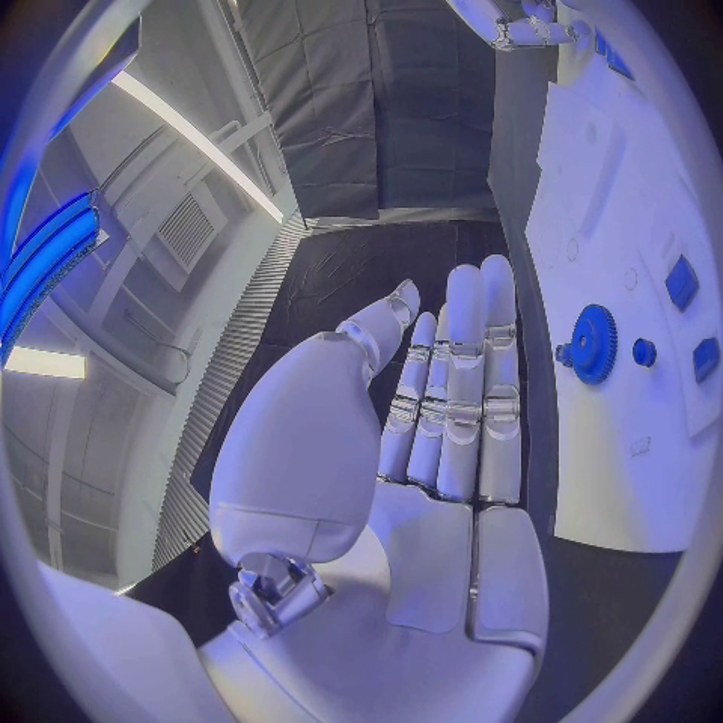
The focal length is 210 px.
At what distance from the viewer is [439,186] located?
0.932 metres

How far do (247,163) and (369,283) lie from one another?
7.879ft

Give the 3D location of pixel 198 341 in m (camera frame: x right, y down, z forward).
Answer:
(-1.283, -0.132, 1.266)

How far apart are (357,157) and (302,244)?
697mm

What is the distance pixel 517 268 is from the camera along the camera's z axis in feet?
1.052

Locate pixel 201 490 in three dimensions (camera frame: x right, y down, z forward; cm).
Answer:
(-84.4, 52.8, 77.7)

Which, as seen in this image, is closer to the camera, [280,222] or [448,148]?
[448,148]

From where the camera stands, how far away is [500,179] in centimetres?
36.8

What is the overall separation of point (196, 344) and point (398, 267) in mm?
1509

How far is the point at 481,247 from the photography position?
89.2cm

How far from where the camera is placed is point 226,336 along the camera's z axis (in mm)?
1234

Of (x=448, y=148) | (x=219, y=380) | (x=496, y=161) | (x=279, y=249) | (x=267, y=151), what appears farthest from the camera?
(x=267, y=151)

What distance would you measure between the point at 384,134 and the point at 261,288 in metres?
1.132

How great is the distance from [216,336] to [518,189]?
5.538 feet

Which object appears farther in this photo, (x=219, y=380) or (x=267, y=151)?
(x=267, y=151)

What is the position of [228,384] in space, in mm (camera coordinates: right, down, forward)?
(-794, 104, 1034)

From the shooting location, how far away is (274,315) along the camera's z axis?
1.159 meters

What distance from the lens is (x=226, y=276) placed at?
5.060 feet

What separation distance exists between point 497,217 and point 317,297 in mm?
1089

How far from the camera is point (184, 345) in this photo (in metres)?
1.263

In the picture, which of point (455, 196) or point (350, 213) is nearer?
point (455, 196)

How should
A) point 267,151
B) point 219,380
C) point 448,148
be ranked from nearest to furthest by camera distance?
point 448,148
point 219,380
point 267,151

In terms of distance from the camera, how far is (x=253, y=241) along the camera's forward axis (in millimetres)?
1722
